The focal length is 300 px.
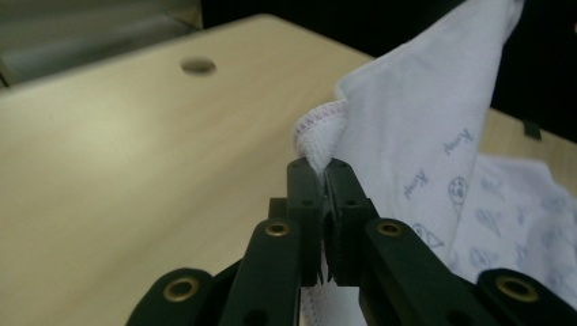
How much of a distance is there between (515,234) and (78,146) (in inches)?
16.39

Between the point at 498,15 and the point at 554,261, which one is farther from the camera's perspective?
the point at 554,261

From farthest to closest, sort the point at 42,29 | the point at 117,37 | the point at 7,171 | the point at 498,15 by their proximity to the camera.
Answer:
the point at 117,37 → the point at 42,29 → the point at 7,171 → the point at 498,15

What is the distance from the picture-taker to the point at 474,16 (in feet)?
0.604

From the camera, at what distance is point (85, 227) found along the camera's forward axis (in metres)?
0.233

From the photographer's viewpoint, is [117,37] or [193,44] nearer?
[193,44]

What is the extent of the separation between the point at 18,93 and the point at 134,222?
0.790ft

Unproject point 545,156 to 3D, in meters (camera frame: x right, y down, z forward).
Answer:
(0.330, -0.008, 0.377)

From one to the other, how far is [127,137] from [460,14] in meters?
0.310

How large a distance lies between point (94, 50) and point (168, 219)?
5.401 feet

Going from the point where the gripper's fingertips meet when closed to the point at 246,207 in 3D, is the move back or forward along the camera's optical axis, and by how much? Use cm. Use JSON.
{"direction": "forward", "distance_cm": 15.2}

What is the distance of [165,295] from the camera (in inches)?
2.14

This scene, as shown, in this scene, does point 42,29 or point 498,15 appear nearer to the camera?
point 498,15

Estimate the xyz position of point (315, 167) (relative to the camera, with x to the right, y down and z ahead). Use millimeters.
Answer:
(10, 2, 107)

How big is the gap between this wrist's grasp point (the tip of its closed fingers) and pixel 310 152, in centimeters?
1.2

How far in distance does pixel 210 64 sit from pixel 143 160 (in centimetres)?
20.5

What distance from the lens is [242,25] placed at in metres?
0.547

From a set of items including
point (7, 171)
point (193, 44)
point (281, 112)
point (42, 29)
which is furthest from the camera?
point (42, 29)

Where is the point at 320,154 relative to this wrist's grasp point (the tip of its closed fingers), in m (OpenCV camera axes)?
(0.002, -0.011, -0.001)

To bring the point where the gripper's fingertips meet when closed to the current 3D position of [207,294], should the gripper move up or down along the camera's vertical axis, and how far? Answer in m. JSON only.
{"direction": "down", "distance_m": 0.017}

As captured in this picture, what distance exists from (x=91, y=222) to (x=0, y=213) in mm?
69

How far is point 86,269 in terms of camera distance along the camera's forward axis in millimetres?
211

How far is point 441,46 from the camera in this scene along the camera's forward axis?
0.181 m

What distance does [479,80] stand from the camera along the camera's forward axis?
7.23 inches

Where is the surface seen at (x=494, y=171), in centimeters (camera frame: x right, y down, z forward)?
(22.3, 0.9, 31.7)

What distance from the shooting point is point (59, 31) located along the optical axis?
1.202 m

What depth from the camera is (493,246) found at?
24.7 centimetres
